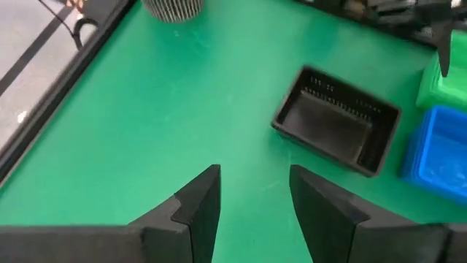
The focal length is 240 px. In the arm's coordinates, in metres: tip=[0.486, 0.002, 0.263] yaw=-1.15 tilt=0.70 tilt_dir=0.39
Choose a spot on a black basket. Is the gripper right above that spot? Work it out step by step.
Black basket: at (336, 130)
Going straight down, the gripper lands at: (238, 206)
Error right in the picture ≈ 0.156 m
Error up in the picture ≈ 0.116 m
Picture right, in the arm's axes = (cos(yaw), sin(yaw)) = (cos(-1.15), sin(-1.15)) = (0.408, -0.913)
Picture up, in the arm's axes = (-sin(yaw), cos(yaw)) = (0.913, 0.408)
Move = error right · picture right + error up · picture up = 0.156 · (0.408, -0.913) + 0.116 · (0.913, 0.408) = (0.170, -0.095) m
Target = tip + move = (0.486, 0.002) + (0.170, -0.095) = (0.656, -0.093) m
Length of the move = √(0.170² + (-0.095)²) = 0.195 m
Lined up (within 0.02 m)? 0.195 ≥ 0.02, so no
